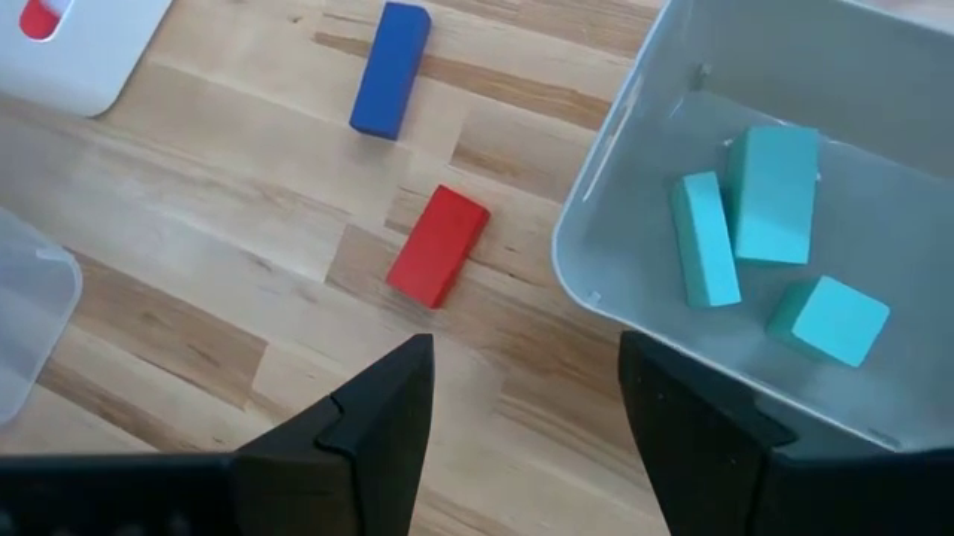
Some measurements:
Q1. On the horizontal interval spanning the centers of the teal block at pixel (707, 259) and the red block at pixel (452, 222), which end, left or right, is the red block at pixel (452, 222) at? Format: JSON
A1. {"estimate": "left"}

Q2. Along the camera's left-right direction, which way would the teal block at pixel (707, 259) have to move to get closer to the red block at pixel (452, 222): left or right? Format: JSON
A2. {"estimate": "left"}

